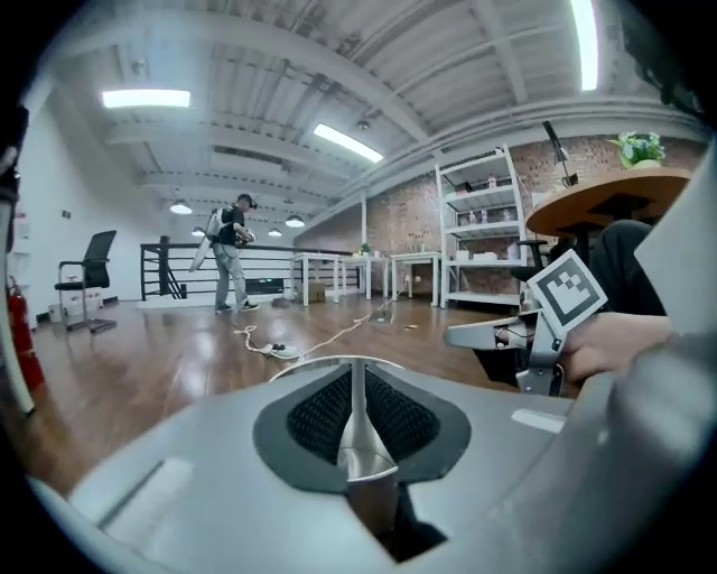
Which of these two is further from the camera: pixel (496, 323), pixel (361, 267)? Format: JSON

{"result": "pixel (361, 267)"}

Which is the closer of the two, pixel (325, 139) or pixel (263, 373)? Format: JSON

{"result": "pixel (263, 373)"}

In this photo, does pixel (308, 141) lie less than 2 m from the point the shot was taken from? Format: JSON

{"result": false}

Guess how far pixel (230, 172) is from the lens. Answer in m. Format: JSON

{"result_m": 3.1}

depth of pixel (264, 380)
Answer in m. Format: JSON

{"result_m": 0.6}

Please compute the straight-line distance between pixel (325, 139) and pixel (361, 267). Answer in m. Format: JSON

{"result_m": 2.8}

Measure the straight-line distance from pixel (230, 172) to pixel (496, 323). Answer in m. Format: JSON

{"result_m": 5.2}

